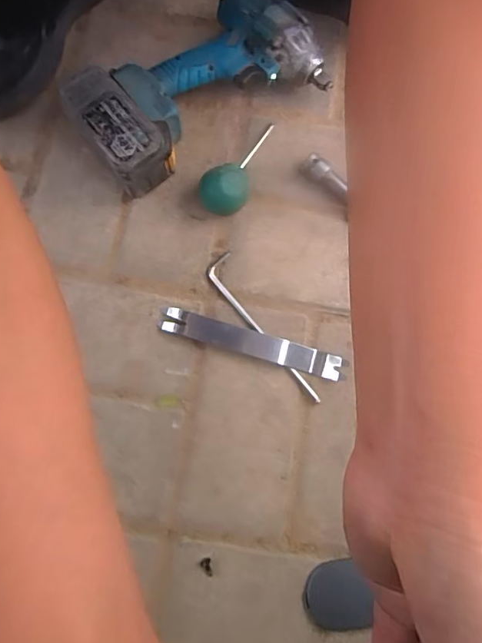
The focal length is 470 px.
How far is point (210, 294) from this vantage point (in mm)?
448

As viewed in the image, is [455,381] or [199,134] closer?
[455,381]

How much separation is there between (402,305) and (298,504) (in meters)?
0.319

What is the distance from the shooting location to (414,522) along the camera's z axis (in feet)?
0.531

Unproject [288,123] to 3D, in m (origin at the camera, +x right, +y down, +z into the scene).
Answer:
(0.050, -0.210, 0.458)

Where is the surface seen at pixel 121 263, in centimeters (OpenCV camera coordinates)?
(-11.5, -6.0, 44.9)

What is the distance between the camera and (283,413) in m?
0.445

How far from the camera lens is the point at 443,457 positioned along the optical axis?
15.5 centimetres

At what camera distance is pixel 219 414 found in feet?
1.452

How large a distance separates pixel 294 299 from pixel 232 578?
235 millimetres

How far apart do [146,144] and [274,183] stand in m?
0.137

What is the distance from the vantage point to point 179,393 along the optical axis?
1.454 feet

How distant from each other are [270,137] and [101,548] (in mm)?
385

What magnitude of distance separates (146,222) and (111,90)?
128 millimetres

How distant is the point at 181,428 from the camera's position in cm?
44.2

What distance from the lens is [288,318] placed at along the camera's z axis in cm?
45.0

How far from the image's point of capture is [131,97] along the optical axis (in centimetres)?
39.2

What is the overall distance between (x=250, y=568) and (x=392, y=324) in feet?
1.114

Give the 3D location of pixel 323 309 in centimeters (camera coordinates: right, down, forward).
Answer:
(7.7, -1.6, 44.8)

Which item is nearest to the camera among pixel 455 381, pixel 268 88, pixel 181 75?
pixel 455 381

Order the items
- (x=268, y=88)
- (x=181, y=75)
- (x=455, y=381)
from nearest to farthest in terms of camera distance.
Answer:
(x=455, y=381) → (x=181, y=75) → (x=268, y=88)

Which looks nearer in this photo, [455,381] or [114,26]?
[455,381]

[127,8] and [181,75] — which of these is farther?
[127,8]
